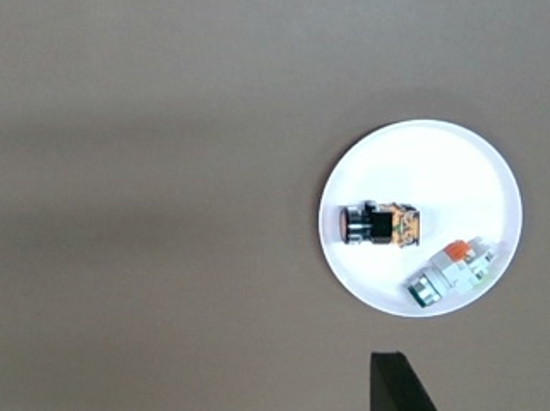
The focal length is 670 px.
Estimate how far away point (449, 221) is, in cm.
61.6
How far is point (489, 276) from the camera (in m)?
0.604
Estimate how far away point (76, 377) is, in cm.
65.0
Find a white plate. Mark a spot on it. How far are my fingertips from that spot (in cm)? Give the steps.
Where the fingertips would meet: pixel (174, 367), depth ≈ 16.4 cm
White plate: pixel (437, 166), depth ≈ 60.9 cm
Ahead = object depth − fingertip depth = 60.9 − 16.4 = 44.5 cm
Right of the fingertips ≈ 21.2 cm
Down from the fingertips ≈ -2.2 cm
Straight-line distance = √(ahead² + right² + down²) = √(44.5² + 21.2² + (-2.2)²) = 49.3 cm
